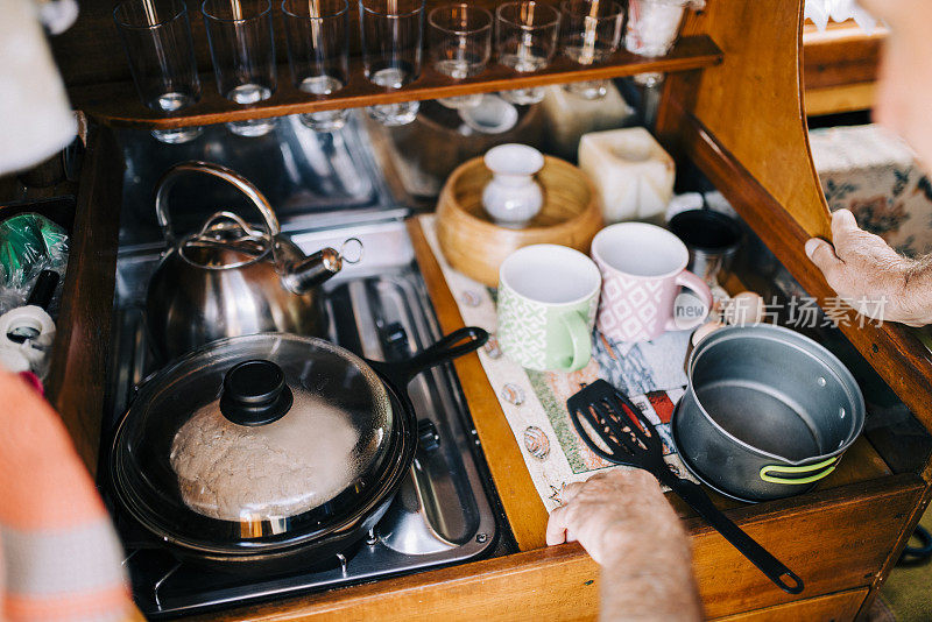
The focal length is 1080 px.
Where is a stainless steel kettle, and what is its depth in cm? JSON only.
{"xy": [232, 275], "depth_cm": 102.7}
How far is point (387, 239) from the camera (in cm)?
127.8
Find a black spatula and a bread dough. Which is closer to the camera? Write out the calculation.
Black spatula: pixel (645, 452), depth ≈ 98.5 cm
Bread dough: pixel (266, 461), depth ≈ 87.9 cm
Comparison: 87.9 < 98.5
Answer: bread dough
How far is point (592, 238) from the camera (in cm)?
115.7
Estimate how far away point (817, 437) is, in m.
1.018
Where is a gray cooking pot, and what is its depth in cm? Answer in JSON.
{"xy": [764, 414], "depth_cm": 103.7}
